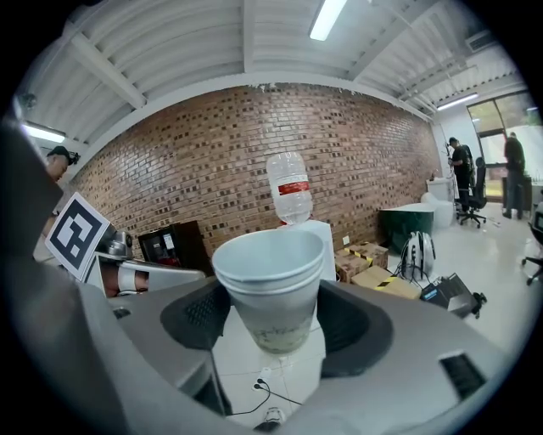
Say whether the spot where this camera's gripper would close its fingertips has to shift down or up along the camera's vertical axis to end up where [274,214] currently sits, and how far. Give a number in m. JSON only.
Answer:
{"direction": "up", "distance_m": 0.071}

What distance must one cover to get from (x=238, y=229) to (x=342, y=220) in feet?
3.727

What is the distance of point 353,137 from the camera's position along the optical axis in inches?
50.76

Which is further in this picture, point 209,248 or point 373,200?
point 373,200

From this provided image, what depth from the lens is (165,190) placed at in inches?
41.89

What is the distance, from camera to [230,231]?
1195 millimetres

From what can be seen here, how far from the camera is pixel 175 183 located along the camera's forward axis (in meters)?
1.074

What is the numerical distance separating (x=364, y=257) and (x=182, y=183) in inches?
76.25

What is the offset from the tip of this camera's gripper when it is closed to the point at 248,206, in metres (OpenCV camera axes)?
(-0.230, -0.151, 1.091)

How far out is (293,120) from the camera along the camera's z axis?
117.5 cm

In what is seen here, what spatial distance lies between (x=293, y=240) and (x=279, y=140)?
1.335 meters

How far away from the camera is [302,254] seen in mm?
93

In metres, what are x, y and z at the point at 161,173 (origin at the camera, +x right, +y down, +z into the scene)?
(-1.154, -0.441, 1.040)

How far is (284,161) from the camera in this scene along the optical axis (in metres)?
0.681

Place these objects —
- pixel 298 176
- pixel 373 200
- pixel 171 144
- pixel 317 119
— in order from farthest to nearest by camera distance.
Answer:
1. pixel 373 200
2. pixel 317 119
3. pixel 171 144
4. pixel 298 176

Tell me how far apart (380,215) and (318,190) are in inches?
38.94

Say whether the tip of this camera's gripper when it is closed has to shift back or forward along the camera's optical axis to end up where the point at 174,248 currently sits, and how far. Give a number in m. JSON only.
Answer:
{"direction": "forward", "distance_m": 0.640}

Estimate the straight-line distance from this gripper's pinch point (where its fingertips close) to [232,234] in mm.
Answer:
1169

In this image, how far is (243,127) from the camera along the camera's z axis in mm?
1113

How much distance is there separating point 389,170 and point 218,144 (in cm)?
223.0

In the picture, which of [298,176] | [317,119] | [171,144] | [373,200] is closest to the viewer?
[298,176]

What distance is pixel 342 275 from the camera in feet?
3.372

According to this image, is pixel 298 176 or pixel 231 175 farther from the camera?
pixel 231 175

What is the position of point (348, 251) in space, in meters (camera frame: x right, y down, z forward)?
(0.853, 0.394, 1.305)

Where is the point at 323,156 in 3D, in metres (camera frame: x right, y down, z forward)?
(0.547, -0.645, 1.259)

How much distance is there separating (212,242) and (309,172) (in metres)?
1.207

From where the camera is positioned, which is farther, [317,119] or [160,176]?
[317,119]
